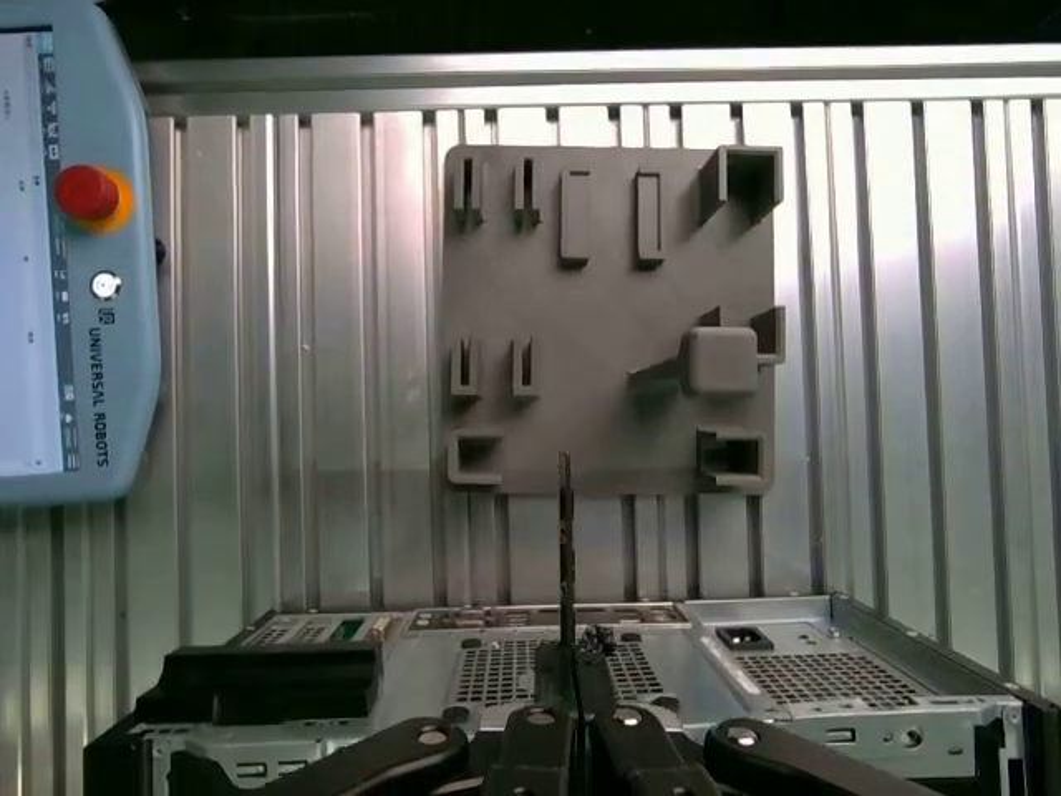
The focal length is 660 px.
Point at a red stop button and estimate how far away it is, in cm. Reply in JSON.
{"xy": [87, 194], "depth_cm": 35.5}
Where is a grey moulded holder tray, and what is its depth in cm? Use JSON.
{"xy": [614, 324], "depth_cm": 40.8}
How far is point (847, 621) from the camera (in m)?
0.379
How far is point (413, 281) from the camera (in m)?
0.413
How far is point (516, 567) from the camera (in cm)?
41.0
